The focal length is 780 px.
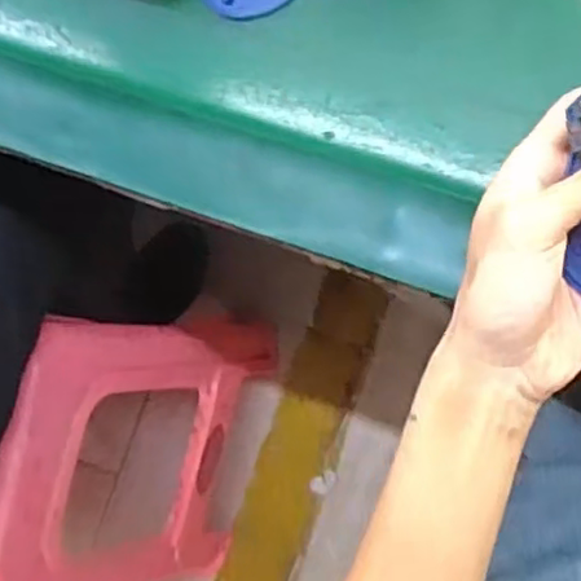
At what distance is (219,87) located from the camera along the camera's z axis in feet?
1.406

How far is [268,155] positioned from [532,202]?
16.4 cm

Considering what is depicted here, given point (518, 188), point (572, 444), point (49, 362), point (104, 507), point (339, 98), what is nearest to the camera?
point (518, 188)

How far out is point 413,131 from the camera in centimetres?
39.9

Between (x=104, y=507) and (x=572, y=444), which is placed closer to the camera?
(x=572, y=444)

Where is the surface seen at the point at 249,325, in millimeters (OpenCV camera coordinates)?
(-55, 50, 1144)

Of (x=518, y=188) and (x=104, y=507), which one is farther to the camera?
(x=104, y=507)

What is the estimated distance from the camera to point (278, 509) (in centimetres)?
115.8

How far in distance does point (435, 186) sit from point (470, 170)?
20mm

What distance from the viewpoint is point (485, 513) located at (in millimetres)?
338

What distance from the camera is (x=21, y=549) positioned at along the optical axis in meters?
0.768

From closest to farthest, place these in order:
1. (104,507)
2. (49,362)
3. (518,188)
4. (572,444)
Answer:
1. (518,188)
2. (572,444)
3. (49,362)
4. (104,507)

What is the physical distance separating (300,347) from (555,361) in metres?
0.835

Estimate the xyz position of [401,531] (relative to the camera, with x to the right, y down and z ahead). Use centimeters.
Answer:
(4.8, 10.2, 33.1)

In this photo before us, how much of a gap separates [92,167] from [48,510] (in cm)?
46.0

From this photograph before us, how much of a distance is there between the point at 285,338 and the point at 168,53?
74.2 centimetres

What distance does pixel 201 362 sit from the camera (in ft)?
3.202

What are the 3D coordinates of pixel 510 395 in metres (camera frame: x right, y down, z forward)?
(0.094, 0.045, 0.325)

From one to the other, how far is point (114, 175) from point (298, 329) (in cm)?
72.8

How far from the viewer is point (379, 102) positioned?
1.334 feet

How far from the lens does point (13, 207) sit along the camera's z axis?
2.127 ft

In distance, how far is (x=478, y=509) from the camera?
335 millimetres
